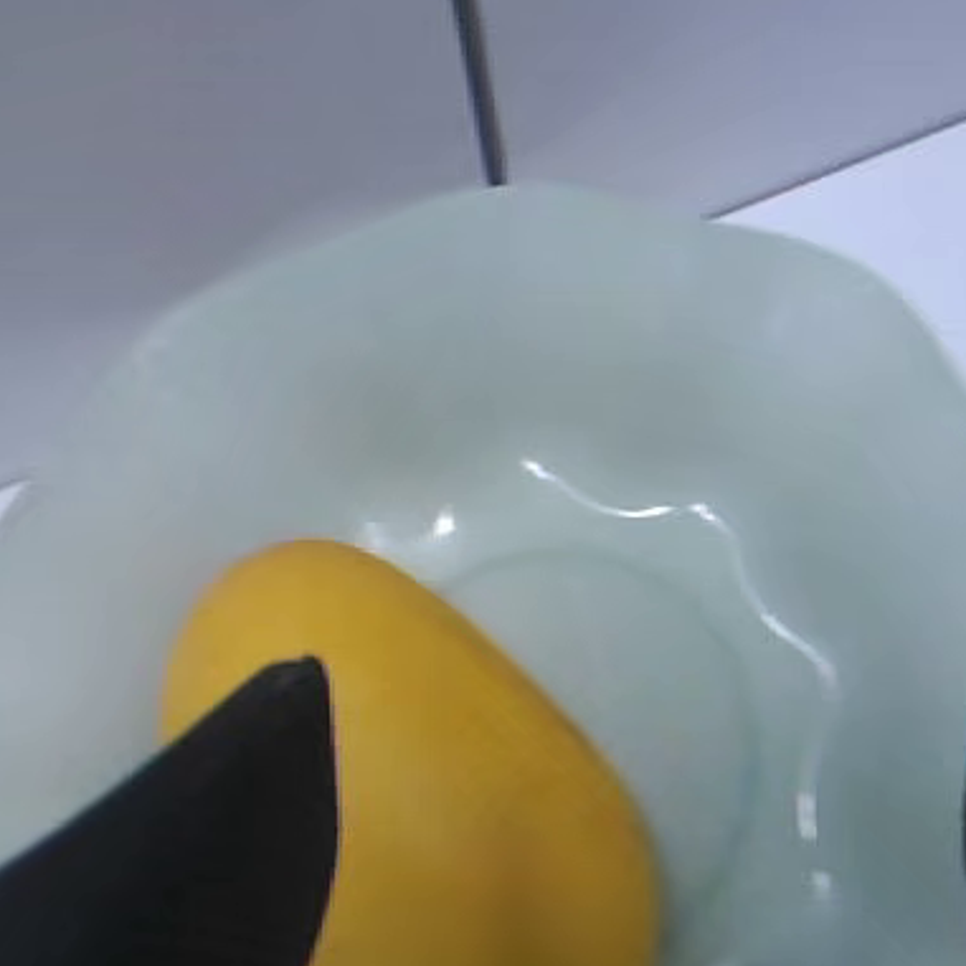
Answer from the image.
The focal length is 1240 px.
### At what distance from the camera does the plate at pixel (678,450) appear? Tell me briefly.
It's 27.9 centimetres away.

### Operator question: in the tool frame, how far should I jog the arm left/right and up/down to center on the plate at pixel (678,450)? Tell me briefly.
The gripper should go 0.9 centimetres right and 3.1 centimetres down.

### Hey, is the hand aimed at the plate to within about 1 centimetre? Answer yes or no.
no

